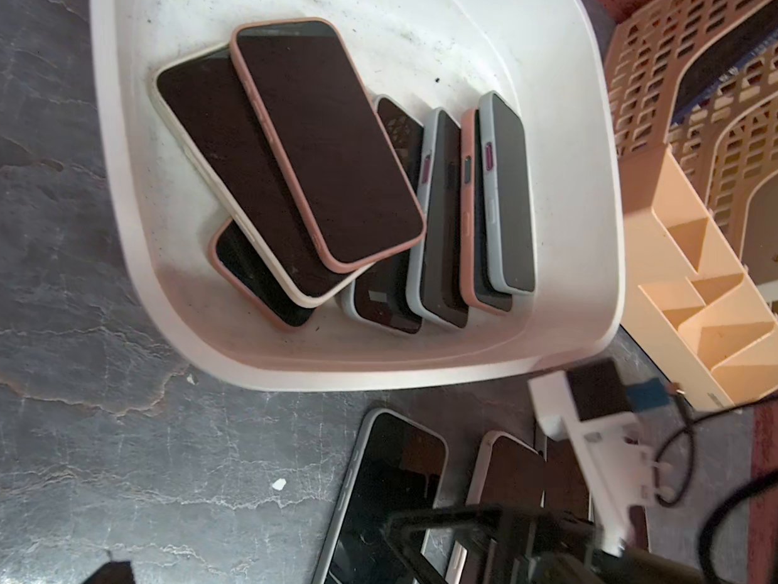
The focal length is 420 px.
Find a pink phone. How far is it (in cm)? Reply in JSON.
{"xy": [348, 183], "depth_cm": 25.5}
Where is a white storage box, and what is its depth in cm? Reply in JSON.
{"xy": [449, 31], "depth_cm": 35.6}
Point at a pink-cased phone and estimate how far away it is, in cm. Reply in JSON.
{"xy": [344, 256], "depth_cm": 24.3}
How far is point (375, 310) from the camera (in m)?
0.283
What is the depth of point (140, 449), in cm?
22.2
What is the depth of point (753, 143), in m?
0.466
